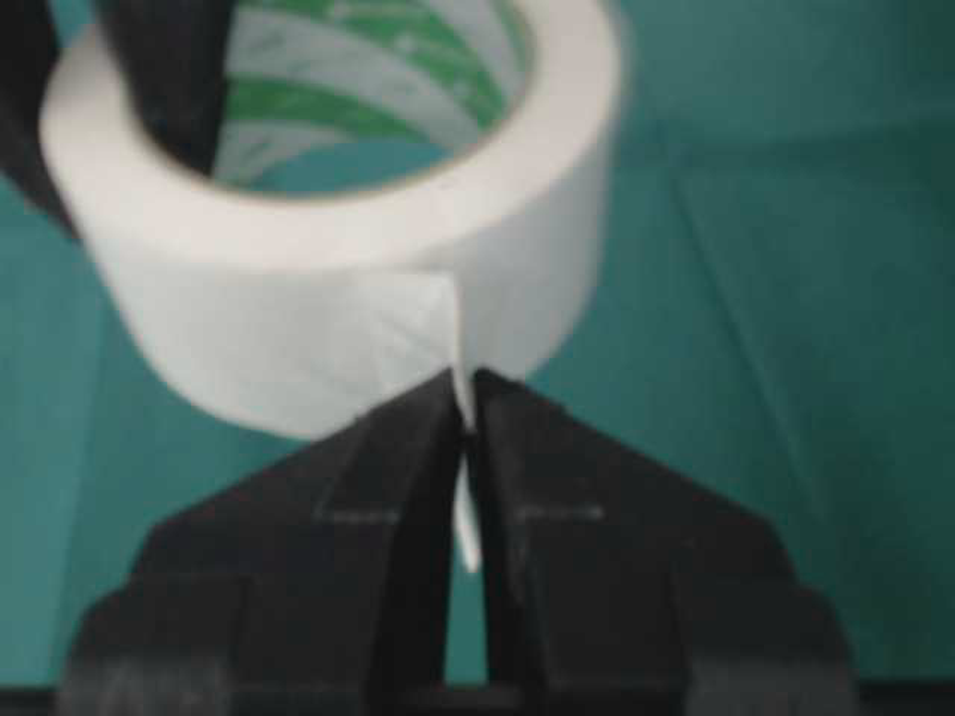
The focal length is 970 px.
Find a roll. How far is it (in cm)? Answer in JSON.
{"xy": [287, 312], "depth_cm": 13.7}
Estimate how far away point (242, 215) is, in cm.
13.5
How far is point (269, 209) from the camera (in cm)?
13.5
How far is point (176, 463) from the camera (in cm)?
33.5
